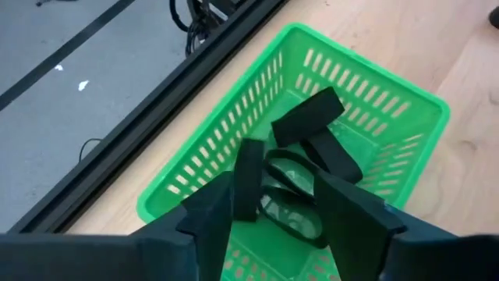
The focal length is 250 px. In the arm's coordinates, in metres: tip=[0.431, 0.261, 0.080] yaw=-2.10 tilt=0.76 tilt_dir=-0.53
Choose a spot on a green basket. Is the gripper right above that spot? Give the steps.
Green basket: at (388, 127)
Going straight down, the gripper lands at: (266, 211)
Offset right in the picture: about 0.087 m
Offset up in the picture: about 0.054 m
Picture right, in the arm's axes = (cos(yaw), sin(yaw)) = (cos(-2.10), sin(-2.10)) = (-0.505, -0.863)
Picture up, in the arm's axes = (-sin(yaw), cos(yaw)) = (0.863, -0.505)
Move = offset right * picture right + offset up * picture up = 0.087 * (-0.505, -0.863) + 0.054 * (0.863, -0.505) = (0.003, -0.102) m
Target = tip + move = (0.431, 0.261) + (0.003, -0.102) = (0.434, 0.159) m
Length of the move = sqrt(0.003^2 + (-0.102)^2) = 0.102 m
Lined up (within 0.02 m)? 0.102 >= 0.02, so no
